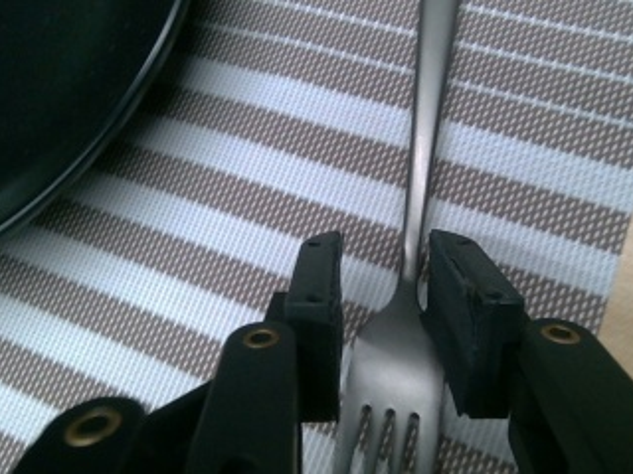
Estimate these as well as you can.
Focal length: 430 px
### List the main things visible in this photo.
Fork, striped mat, dark round dish, black gripper

### Is the point at <527, 160> or the point at <408, 370> the nearer one?
point at <408, 370>

### How far does the point at <489, 81> sit from the fork seen at <408, 297>? (in millimetres)
69

### Say the depth of the point at <438, 182>. (in millimetres)
116

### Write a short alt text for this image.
Robot gripper reaching for tableware

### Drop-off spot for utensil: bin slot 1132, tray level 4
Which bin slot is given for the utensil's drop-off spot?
The utensil's drop-off spot is bin slot 1132.

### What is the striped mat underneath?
The striped mat is under the fork and the dark round-edged item.

